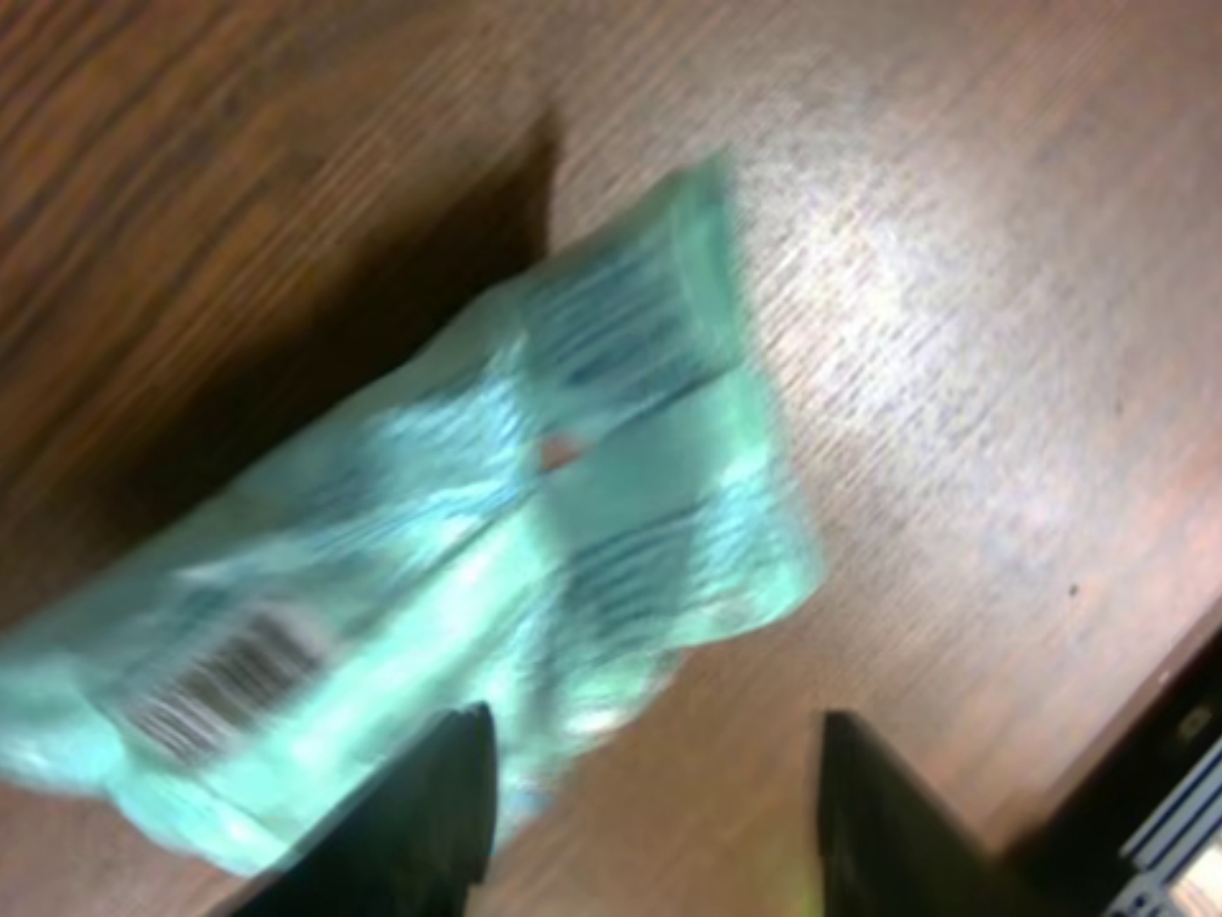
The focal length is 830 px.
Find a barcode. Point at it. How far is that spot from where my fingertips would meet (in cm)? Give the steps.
Where the fingertips would meet: pixel (630, 759), depth ≈ 9.5 cm
Barcode: pixel (212, 701), depth ≈ 10.7 cm
Forward = object depth − fingertip depth = 10.7 − 9.5 = 1.2 cm
Right of the fingertips ≈ -5.5 cm
Down from the fingertips ≈ -0.3 cm
Total distance = √(forward² + right² + down²) = √(1.2² + (-5.5)² + (-0.3)²) = 5.6 cm
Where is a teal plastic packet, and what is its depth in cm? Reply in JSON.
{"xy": [523, 526], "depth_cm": 12.6}
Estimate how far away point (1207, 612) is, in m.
0.281
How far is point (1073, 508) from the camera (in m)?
0.228
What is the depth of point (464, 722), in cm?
8.5
